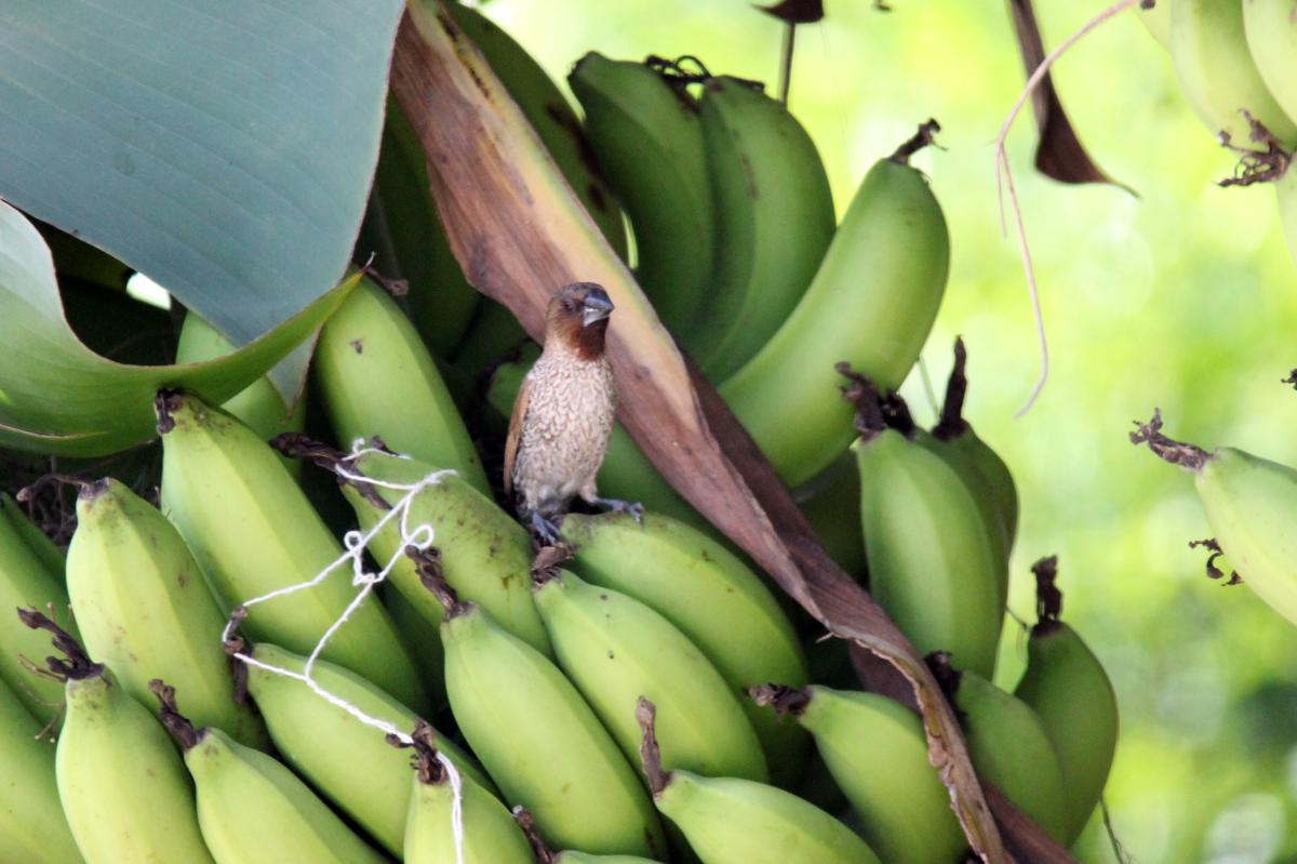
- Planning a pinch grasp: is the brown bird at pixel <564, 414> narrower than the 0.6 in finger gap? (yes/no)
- no
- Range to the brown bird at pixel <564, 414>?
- 84.9 cm
